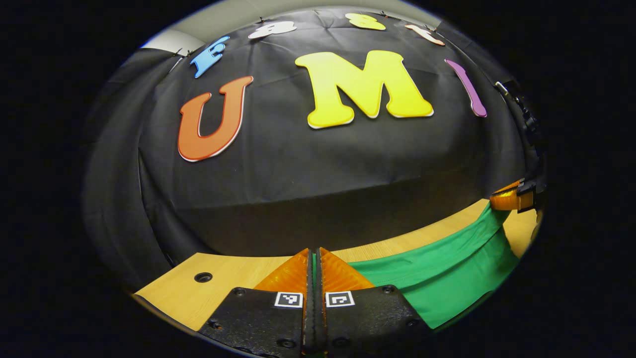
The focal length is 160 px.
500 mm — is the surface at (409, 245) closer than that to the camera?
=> yes
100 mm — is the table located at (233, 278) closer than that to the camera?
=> no
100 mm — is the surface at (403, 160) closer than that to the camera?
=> no
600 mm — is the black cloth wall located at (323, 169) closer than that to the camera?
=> yes
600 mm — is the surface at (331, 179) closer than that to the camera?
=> yes
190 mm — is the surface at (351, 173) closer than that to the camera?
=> no
